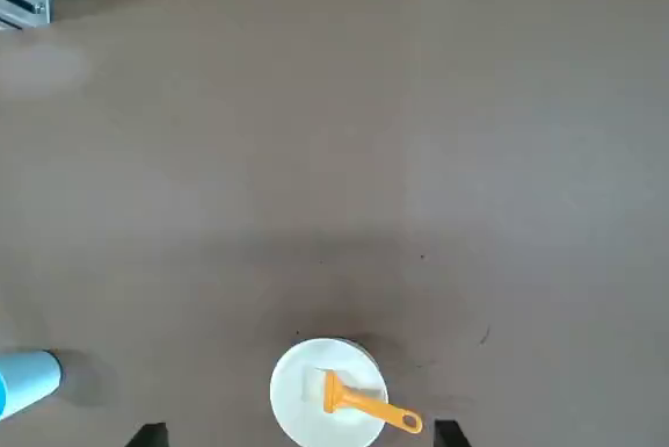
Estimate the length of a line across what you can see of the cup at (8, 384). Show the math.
Physical size ≈ 6.8 cm
Opposite edges: (5, 355), (12, 413)
Size in the image = √((12 − 5)² + (413 − 355)²) = 58 px
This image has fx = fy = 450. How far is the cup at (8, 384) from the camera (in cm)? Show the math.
Depth = focal length × physical size ÷ size in the image = 450 × 6.8 ÷ 58 = 52.8 cm
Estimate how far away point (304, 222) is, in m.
0.470
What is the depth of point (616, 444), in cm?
41.8
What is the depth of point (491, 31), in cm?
40.7
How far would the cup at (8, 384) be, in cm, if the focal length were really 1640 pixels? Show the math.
Depth = focal length × physical size ÷ size in the image = 1640 × 6.8 ÷ 58 = 192.3 cm
